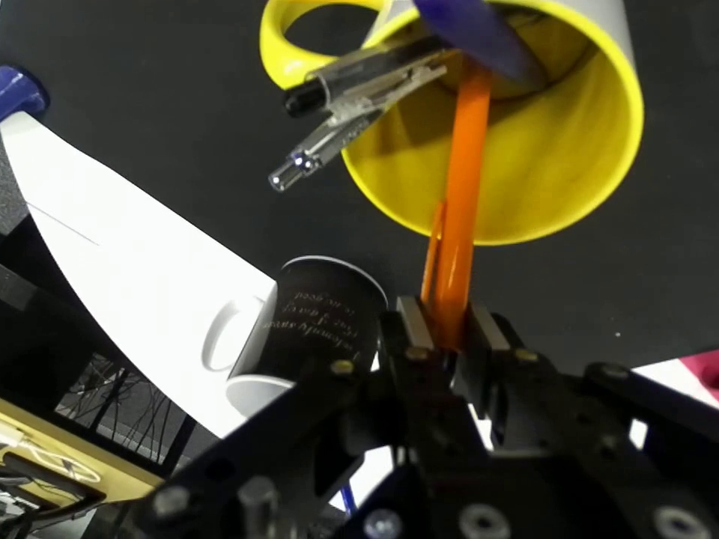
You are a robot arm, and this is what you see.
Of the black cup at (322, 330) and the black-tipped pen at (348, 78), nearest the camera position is the black-tipped pen.
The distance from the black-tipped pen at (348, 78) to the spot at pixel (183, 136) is 20.7cm.
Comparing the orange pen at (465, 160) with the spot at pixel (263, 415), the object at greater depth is the orange pen at (465, 160).
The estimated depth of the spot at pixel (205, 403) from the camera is 63.9cm.
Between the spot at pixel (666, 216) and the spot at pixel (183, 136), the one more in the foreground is the spot at pixel (666, 216).
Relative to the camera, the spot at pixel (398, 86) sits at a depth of 15.0cm.
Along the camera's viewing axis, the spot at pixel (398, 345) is 13.9cm out.
